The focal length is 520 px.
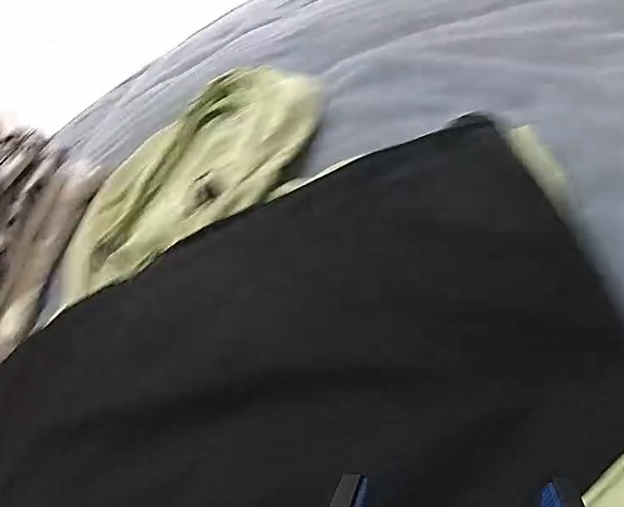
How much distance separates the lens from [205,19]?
1581 mm

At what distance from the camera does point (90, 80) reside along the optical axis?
169.3cm

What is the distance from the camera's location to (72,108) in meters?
1.756

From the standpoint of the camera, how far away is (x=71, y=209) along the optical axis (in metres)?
0.513

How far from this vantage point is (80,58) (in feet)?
5.385

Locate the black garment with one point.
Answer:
(309,361)
